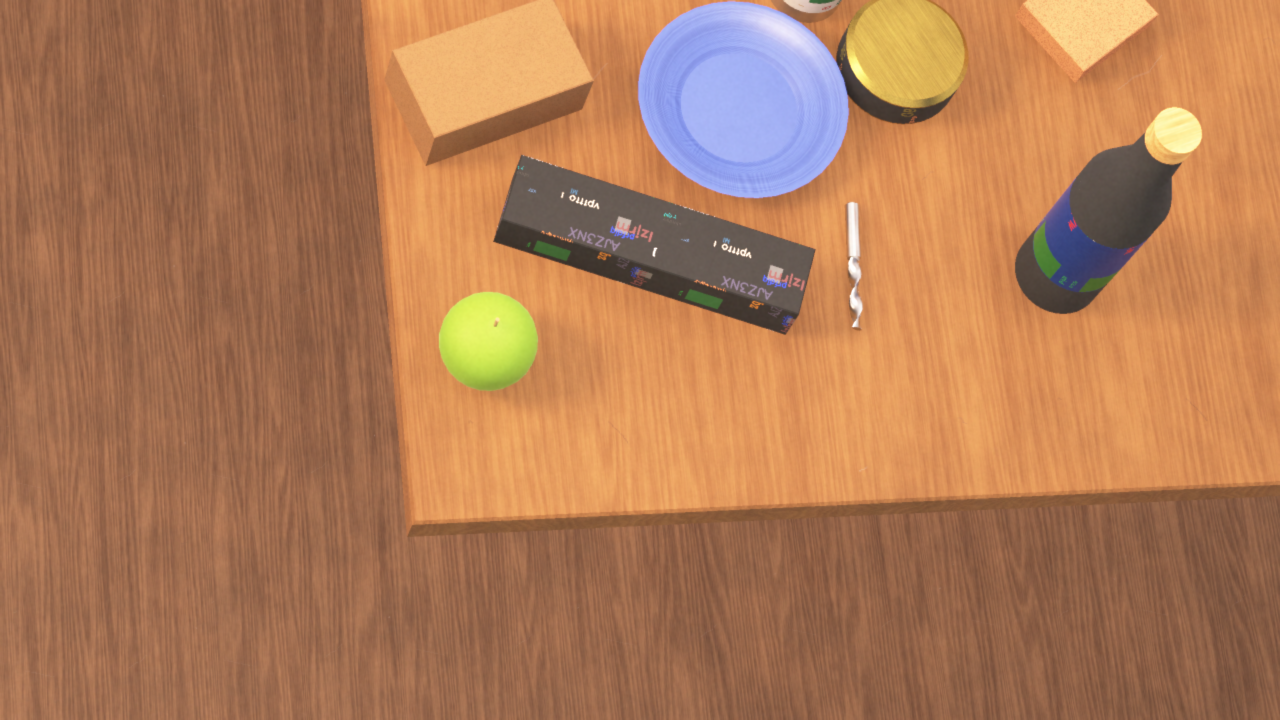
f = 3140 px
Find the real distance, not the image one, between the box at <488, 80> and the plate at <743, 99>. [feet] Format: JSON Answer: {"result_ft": 0.6}
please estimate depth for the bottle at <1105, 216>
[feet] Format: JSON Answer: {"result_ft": 6.4}
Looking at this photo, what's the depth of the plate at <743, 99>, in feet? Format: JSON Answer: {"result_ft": 6.9}
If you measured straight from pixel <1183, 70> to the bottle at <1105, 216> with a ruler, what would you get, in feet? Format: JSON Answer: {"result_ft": 0.8}
